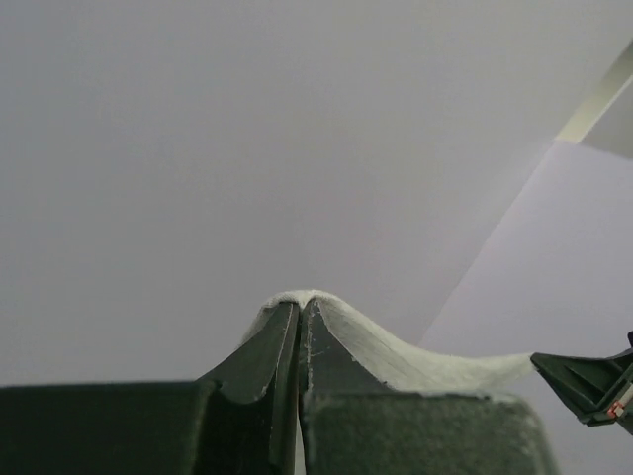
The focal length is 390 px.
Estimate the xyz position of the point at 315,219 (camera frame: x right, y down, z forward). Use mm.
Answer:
(-9, -24, 436)

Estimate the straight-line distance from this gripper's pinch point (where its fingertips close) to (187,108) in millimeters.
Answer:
206

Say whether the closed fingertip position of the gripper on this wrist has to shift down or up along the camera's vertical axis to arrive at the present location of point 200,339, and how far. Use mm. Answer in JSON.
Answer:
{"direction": "down", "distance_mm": 79}

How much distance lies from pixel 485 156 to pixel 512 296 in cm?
35.1

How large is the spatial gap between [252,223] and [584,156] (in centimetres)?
76.2

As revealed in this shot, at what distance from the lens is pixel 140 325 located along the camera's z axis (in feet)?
1.151

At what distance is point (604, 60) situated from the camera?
74.9cm

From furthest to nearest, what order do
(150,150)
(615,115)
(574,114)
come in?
(615,115)
(574,114)
(150,150)

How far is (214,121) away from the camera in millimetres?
302

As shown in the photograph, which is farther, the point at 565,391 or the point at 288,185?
the point at 565,391

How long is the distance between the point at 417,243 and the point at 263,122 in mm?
398

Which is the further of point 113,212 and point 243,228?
point 243,228

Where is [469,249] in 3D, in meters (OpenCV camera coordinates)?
(0.315, 0.020, 0.827)

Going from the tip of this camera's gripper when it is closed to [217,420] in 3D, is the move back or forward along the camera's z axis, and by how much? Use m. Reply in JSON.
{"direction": "back", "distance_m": 0.110}

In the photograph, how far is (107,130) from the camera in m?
0.260

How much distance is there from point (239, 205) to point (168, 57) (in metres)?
0.134

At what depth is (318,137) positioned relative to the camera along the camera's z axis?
0.379m

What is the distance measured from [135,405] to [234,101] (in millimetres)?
305

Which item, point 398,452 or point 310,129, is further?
point 310,129

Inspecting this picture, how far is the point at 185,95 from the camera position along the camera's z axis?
0.918 ft

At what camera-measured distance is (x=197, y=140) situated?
0.301 meters

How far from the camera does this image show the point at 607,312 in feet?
2.405

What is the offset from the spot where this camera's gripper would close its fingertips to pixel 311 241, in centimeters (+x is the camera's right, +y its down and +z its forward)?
(-0.6, -2.3, 30.2)

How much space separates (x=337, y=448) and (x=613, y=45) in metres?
0.978

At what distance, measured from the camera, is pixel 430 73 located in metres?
0.448

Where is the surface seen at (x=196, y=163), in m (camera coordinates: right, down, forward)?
(-0.102, -0.062, 0.310)

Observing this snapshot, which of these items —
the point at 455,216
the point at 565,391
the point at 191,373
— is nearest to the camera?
the point at 191,373
